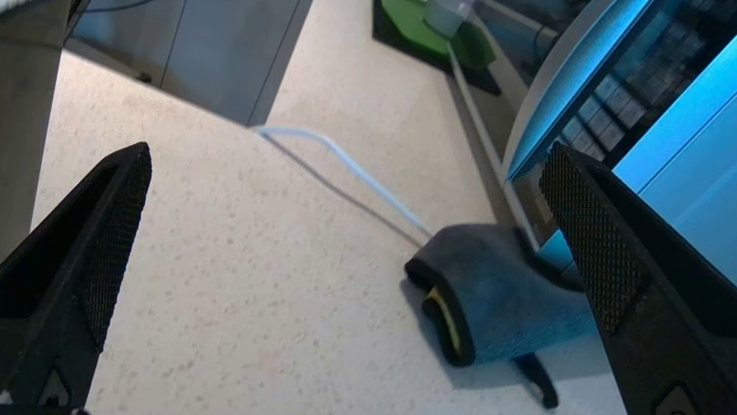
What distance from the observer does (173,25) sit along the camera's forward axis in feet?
4.68

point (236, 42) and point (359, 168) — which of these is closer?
point (359, 168)

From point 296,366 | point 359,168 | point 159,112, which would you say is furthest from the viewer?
point 359,168

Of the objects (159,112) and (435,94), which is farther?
(435,94)

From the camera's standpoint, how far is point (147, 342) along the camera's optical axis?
25.1 centimetres

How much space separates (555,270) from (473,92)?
0.29 metres

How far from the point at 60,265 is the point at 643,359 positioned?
9.4 centimetres

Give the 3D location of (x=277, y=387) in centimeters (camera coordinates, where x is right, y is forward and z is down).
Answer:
(-4.6, 26.5, 8.9)

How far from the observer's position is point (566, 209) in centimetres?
12.0

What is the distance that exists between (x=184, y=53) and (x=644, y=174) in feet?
4.52

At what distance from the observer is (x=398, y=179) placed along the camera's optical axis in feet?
1.58

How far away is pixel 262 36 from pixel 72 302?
4.883ft

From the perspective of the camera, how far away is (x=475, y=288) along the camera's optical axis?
0.34 m

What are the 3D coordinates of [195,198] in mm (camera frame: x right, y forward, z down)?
(-115, 343, -6)

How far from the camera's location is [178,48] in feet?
4.81

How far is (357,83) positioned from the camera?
1.977 ft

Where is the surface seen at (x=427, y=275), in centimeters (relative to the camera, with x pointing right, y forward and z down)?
(3.7, 34.8, 4.3)

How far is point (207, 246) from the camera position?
1.042 ft

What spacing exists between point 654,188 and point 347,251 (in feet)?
0.71

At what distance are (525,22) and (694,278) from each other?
54.7cm

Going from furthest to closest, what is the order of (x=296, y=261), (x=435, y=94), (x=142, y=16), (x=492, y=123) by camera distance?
(x=142, y=16), (x=435, y=94), (x=492, y=123), (x=296, y=261)

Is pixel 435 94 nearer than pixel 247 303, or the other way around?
pixel 247 303

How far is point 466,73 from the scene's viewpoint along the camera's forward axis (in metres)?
0.69
